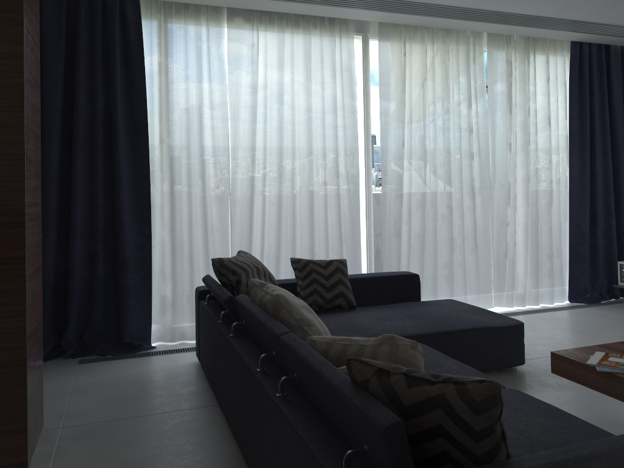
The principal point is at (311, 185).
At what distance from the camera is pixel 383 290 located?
3905mm

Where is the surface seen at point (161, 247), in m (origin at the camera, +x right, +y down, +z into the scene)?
(-1.14, 0.47, 4.07)

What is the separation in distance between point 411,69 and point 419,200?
3.77ft

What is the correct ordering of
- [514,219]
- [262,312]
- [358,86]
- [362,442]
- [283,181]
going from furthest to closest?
[514,219] → [358,86] → [283,181] → [262,312] → [362,442]

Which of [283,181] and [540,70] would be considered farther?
[540,70]

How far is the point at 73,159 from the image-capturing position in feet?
12.3

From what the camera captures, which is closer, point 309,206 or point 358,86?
point 309,206

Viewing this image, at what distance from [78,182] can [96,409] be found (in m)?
1.59

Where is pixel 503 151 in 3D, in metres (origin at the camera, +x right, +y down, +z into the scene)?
(1.78, -0.32, 5.01)

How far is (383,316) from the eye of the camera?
3328 mm

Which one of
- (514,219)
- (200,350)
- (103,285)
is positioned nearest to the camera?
(200,350)

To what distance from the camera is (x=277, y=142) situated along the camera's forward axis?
14.2ft

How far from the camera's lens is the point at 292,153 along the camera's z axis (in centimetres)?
438

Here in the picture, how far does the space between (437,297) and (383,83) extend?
1.93 m

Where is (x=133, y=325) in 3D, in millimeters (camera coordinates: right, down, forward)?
(-1289, 1011, 3892)

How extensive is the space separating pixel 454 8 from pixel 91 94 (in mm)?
2829

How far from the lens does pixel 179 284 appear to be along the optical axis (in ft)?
13.4

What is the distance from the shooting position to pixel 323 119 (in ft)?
14.6

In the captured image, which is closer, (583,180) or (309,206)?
(309,206)

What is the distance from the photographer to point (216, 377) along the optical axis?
2.83 meters

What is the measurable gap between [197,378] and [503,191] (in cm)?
322

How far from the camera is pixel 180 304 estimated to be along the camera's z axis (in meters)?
4.09

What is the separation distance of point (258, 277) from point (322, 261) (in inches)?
24.0
